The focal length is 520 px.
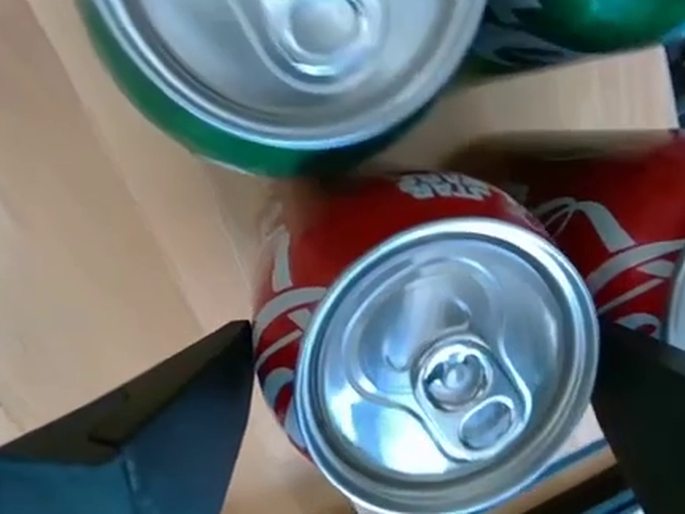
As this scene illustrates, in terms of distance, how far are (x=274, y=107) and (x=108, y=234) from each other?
0.183 meters

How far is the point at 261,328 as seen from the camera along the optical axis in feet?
0.315

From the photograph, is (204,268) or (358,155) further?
(204,268)

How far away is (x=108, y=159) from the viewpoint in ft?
0.744

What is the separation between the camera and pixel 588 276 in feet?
0.328

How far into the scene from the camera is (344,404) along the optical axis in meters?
0.086

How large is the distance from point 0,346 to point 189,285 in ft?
0.278

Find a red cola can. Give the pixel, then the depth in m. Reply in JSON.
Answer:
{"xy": [439, 358], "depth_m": 0.085}

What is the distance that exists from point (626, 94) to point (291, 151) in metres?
0.193

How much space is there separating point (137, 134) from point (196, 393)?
0.176m

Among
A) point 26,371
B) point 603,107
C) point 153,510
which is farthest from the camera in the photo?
point 26,371

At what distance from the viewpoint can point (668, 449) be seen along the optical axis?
78mm

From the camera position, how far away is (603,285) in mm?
97

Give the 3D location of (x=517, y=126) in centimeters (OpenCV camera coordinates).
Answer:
(7.1, -5.3, 20.8)

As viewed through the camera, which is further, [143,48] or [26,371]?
[26,371]

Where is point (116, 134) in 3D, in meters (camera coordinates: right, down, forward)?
(-0.095, -0.052, 0.225)

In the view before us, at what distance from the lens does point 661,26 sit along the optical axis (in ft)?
0.270

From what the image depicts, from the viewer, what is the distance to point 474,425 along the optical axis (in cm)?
9.0
